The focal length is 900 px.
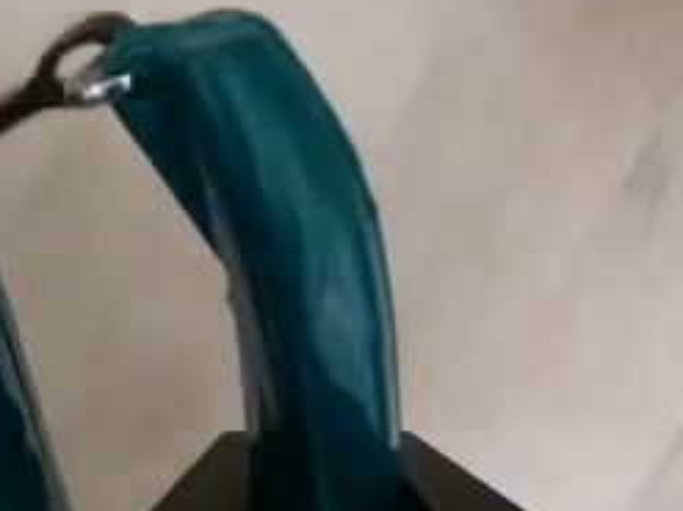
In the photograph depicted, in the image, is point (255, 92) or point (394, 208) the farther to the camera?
point (394, 208)

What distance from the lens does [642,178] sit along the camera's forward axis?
6.69 inches

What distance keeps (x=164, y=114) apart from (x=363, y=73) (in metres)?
0.070

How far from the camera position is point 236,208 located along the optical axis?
7.7 centimetres

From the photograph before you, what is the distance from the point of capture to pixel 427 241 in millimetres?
154

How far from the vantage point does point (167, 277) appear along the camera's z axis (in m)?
0.136

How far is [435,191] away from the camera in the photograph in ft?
0.499

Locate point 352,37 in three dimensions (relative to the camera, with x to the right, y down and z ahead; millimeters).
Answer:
(1, -33, 139)

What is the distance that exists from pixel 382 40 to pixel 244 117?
7.1 cm

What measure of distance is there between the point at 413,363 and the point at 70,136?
0.233 ft

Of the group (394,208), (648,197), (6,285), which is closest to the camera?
(6,285)

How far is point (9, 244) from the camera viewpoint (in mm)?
124

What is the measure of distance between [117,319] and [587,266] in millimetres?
87

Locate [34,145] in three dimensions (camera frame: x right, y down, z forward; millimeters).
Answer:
(-44, -16, 123)

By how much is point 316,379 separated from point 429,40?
0.079 meters

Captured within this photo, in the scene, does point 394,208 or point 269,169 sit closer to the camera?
point 269,169

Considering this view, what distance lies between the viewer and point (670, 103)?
16.8 centimetres

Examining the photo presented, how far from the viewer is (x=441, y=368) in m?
0.162

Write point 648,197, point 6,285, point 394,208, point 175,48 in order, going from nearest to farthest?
point 175,48, point 6,285, point 394,208, point 648,197

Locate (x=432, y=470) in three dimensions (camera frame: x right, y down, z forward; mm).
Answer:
(9, 22, 92)

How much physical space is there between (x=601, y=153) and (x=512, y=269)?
0.083 ft

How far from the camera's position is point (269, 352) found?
3.22 inches

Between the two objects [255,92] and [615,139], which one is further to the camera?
[615,139]
